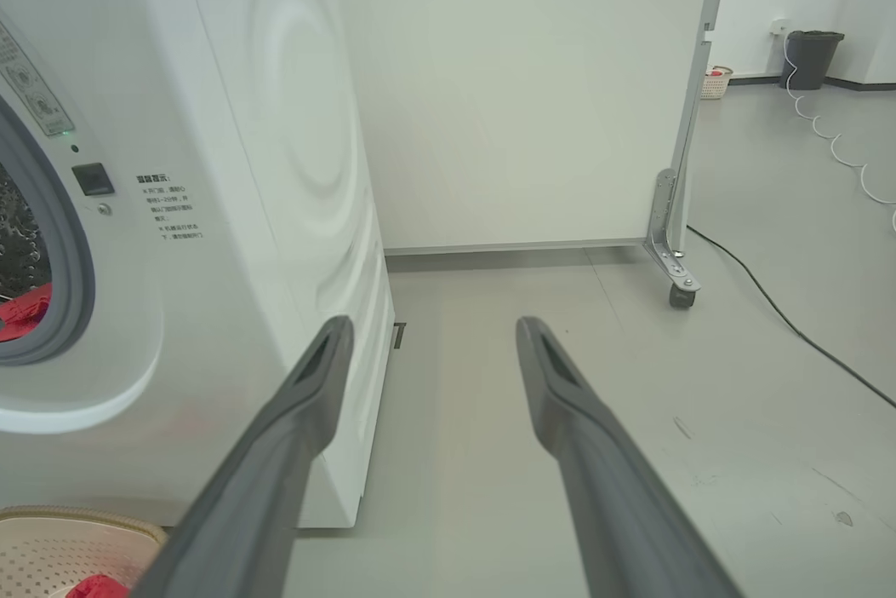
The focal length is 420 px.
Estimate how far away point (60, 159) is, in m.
0.27
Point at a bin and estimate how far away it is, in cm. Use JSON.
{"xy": [810, 45], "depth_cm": 236.1}
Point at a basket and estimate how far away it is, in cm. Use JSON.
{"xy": [31, 549], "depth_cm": 44.9}
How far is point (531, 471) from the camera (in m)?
0.57
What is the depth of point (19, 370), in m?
0.39
